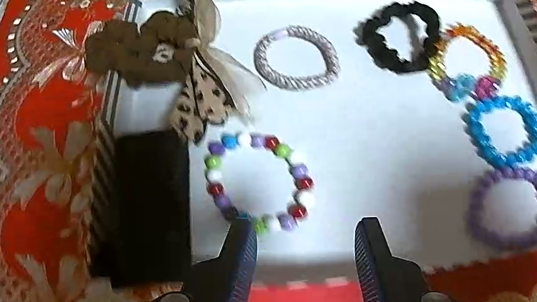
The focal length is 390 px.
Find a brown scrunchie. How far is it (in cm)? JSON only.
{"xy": [123, 46], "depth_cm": 23.4}
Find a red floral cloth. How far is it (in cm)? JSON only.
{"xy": [35, 117], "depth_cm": 26.4}
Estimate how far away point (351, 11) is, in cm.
30.7
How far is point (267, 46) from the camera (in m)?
0.29
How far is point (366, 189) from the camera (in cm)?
24.5
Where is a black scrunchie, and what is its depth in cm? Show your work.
Location: (385, 58)
Opposite edges: (364, 21), (435, 48)
Size in the image = √((435 - 364)² + (48 - 21)²) = 76 px
Physical size ≈ 5.9 cm
Distance from the camera = focal length × physical size / size in the image = 390 × 5.9 / 76 = 30.3 cm
